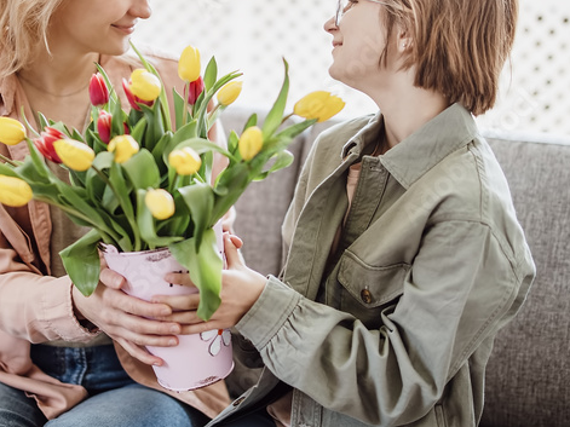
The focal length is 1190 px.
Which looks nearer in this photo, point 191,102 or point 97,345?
point 191,102

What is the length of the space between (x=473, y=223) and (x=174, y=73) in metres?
0.66

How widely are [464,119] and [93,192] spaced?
0.50 m

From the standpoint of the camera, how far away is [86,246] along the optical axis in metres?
1.46

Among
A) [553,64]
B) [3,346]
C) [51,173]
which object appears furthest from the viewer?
[553,64]

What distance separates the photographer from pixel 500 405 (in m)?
2.00

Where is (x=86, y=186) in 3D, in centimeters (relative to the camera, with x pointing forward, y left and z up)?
(136, 23, 3)

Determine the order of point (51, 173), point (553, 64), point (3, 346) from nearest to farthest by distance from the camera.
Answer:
point (51, 173), point (3, 346), point (553, 64)

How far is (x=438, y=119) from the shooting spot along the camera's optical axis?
1.55m

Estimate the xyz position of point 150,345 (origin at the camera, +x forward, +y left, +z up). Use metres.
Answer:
(1.50, 0.17, -0.17)

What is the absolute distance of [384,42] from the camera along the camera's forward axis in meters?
1.54

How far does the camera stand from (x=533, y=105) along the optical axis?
133 inches

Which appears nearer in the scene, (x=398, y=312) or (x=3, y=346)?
(x=398, y=312)

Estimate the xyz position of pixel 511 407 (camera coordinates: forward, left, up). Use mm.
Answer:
(1991, -365, -312)

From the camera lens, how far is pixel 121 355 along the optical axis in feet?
5.96

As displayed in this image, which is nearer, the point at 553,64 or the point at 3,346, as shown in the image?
the point at 3,346

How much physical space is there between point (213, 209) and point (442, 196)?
30cm

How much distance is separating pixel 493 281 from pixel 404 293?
0.35 ft

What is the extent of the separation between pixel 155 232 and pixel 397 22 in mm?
424

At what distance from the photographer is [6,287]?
1704 millimetres

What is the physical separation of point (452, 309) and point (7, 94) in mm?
786

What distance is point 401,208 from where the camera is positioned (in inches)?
60.0

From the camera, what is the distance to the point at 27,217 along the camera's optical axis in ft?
6.01
